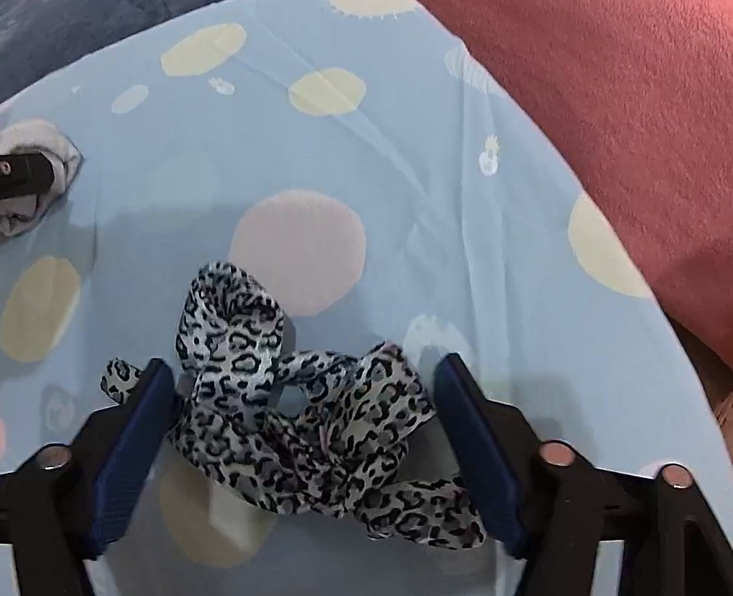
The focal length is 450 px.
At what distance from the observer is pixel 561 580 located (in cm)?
5.2

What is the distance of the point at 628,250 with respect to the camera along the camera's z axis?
0.972 feet

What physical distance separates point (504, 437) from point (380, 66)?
0.166 meters

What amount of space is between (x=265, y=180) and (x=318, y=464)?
0.104 meters

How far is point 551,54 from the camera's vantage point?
24.6cm

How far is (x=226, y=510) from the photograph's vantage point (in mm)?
111

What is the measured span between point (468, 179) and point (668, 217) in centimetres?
19.6

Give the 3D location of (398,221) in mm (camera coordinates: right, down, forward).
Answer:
(11, -25, 147)

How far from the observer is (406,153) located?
0.524ft

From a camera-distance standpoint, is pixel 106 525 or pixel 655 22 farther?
pixel 655 22

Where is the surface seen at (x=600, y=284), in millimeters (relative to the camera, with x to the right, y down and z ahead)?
(76, -3, 132)

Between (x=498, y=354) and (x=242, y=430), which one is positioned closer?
(x=242, y=430)

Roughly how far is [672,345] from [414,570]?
0.334 feet

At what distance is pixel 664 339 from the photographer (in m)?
0.122

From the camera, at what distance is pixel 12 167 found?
0.130 m

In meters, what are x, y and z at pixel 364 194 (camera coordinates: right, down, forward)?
(0.000, -0.035, 0.153)

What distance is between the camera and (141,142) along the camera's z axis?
0.176 metres

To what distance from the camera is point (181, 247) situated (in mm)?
149

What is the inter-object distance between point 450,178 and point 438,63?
7.0cm

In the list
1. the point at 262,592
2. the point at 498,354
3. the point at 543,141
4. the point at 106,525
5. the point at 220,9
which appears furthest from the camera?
the point at 220,9

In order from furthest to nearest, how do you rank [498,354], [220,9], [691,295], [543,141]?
1. [691,295]
2. [220,9]
3. [543,141]
4. [498,354]

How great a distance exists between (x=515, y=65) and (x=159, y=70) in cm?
23.4

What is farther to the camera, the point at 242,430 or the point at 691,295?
the point at 691,295
